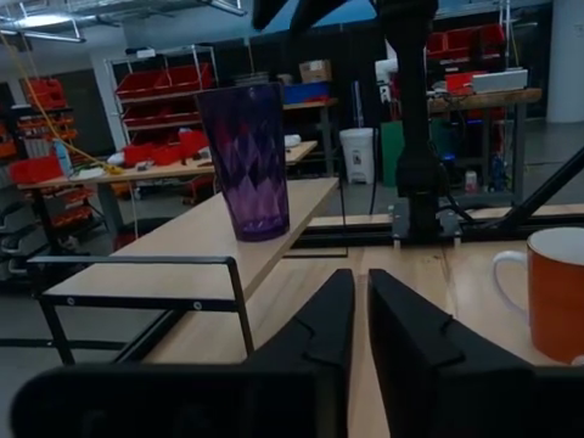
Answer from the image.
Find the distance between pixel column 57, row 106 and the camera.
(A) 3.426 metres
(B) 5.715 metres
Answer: (A)
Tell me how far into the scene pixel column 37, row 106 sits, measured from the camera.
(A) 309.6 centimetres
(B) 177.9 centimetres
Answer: (A)
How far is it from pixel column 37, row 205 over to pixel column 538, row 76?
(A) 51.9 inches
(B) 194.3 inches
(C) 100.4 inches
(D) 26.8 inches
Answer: (B)
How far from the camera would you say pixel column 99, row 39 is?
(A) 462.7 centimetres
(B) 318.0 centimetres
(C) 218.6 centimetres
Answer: (A)
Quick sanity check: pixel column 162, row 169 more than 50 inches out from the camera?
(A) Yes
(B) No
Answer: (A)
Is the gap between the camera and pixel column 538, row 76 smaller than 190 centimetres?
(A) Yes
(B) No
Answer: (B)
